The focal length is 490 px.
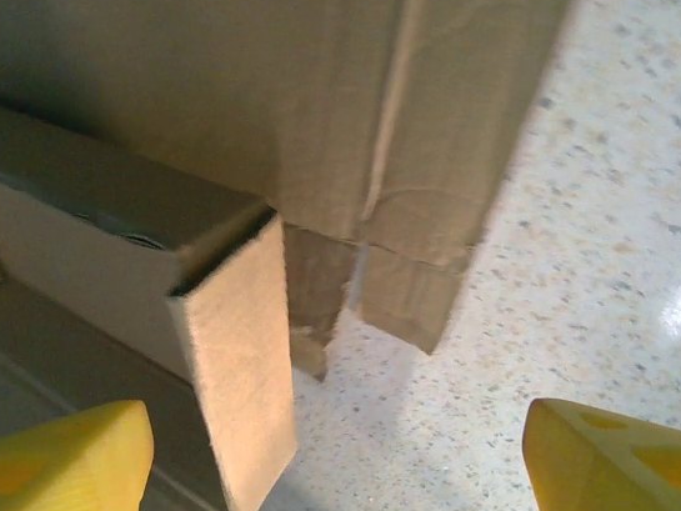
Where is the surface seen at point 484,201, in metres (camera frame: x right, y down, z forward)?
(0.055, -0.021, 0.188)

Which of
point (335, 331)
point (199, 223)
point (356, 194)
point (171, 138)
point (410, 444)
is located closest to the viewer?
point (199, 223)

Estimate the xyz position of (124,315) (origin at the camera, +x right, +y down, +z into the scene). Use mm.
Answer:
(-133, 37, 299)

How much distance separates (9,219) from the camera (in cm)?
29.6

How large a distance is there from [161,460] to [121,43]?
21.4 centimetres

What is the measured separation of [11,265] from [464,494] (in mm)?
339

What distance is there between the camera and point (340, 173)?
20.8 centimetres

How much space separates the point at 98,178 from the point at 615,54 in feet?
0.60

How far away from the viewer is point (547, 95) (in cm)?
15.9

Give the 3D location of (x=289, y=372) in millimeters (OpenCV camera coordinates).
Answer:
(-23, 53, 224)

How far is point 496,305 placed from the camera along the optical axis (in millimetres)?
213

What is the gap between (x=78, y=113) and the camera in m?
0.25

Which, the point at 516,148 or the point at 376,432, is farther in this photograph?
the point at 376,432

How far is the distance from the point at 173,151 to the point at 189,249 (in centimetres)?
11.0

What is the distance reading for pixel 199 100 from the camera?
0.707 ft

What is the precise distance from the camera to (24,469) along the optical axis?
0.07 m

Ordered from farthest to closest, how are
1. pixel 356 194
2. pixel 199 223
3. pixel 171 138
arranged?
1. pixel 171 138
2. pixel 356 194
3. pixel 199 223

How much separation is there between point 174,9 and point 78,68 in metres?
0.07

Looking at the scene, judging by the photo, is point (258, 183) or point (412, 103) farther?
point (258, 183)

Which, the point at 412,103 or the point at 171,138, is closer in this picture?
the point at 412,103

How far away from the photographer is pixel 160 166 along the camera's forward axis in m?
0.19

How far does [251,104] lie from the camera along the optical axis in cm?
20.6

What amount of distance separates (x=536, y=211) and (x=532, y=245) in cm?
1.5
